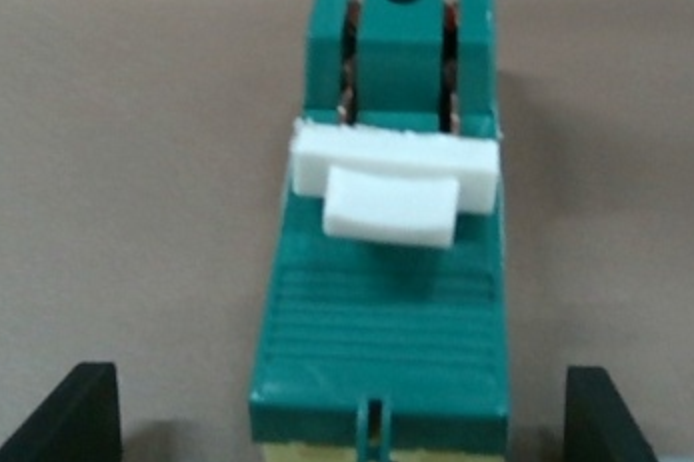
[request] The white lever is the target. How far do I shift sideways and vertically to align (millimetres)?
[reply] Right 12 mm; up 52 mm
